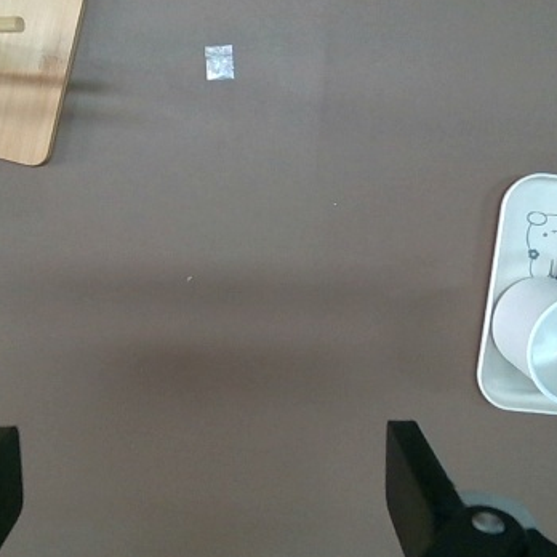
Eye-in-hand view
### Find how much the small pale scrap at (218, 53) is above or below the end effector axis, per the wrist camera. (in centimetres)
up: 16.0

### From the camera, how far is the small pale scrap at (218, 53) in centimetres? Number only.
54.7

